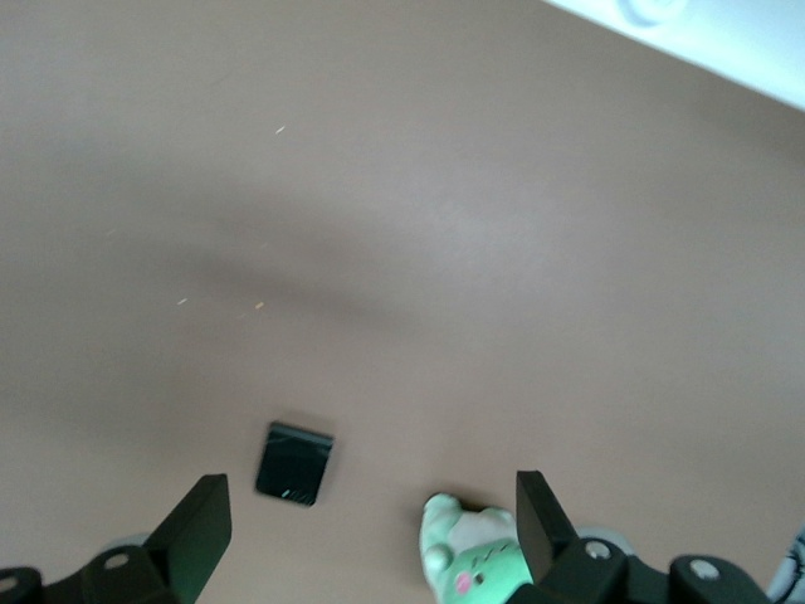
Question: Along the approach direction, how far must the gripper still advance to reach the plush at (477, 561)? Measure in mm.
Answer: 243 mm.

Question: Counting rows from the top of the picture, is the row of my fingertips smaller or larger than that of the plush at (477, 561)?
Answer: Smaller.

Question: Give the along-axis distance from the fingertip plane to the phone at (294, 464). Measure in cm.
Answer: 36.4 cm.

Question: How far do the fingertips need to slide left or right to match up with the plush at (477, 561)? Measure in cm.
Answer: Right by 7.7 cm.

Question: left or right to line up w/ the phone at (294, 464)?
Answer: Left.

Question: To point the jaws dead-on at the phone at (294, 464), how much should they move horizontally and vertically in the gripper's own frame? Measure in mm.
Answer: Left by 110 mm and down by 164 mm.

